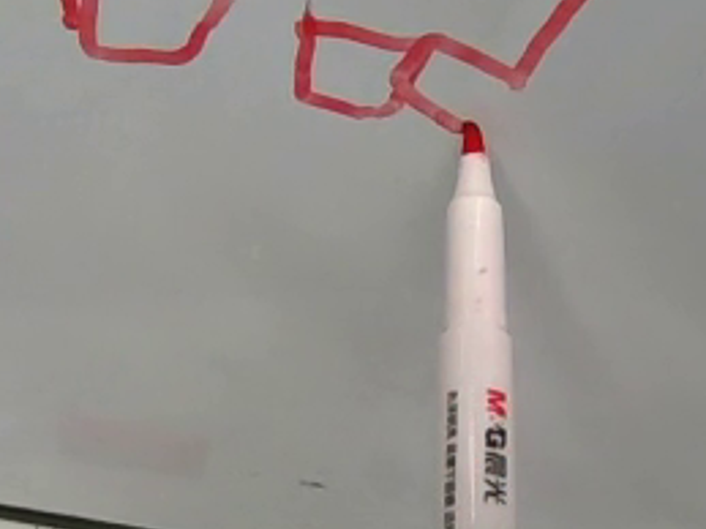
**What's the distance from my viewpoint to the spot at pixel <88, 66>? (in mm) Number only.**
171

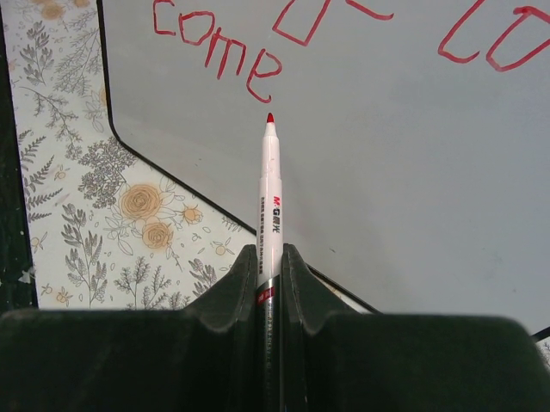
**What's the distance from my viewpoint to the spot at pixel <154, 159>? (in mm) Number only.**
354

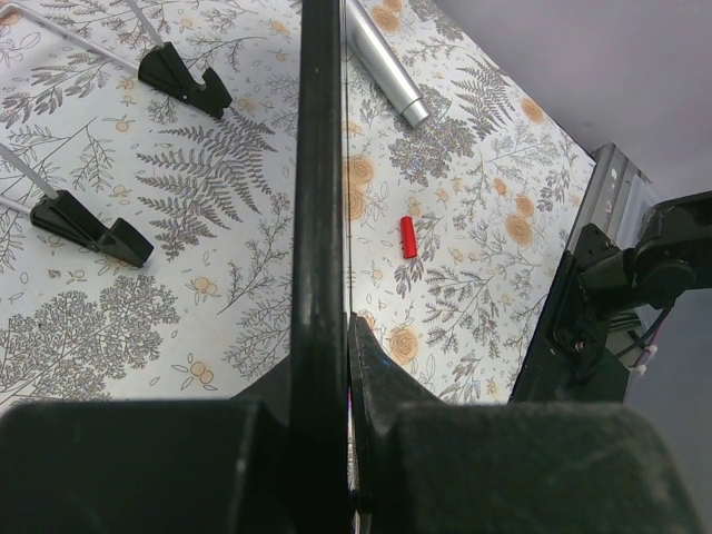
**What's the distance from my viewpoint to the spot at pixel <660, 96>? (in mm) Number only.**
586

